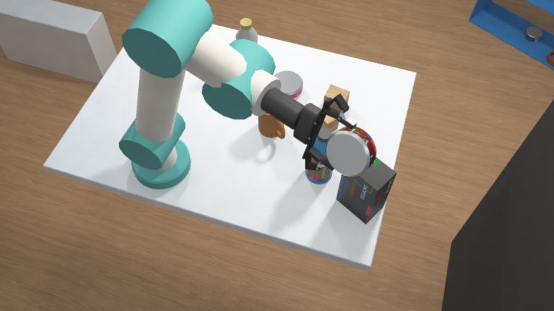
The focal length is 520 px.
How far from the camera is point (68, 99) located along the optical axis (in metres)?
2.524

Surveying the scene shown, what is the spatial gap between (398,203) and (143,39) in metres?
1.664

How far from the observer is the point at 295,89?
1.340 meters

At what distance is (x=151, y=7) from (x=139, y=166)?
50.5cm

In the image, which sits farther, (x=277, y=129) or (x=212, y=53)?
(x=277, y=129)

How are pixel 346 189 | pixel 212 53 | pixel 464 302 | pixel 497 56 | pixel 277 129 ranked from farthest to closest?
pixel 497 56 → pixel 464 302 → pixel 277 129 → pixel 346 189 → pixel 212 53

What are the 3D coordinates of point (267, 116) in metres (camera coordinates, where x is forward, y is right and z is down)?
(1.227, -0.023, -0.093)

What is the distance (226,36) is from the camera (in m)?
1.491

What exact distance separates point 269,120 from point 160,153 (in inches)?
11.02

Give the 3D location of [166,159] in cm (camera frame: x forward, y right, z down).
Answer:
(117.4, -25.0, 1.0)

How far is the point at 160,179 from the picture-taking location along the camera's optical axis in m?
1.192

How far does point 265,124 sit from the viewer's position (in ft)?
4.127

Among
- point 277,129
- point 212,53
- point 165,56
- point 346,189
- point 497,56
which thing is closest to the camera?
point 165,56

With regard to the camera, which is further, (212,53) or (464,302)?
(464,302)

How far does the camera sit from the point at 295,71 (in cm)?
142.0

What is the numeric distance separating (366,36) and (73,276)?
1844 mm

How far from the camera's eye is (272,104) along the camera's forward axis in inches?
36.80

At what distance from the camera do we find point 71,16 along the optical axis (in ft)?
7.654

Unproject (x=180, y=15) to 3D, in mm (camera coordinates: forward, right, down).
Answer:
(790, -147, -215)

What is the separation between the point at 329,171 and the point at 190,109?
1.339ft

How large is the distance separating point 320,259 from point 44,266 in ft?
3.610

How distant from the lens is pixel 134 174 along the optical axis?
3.975 feet
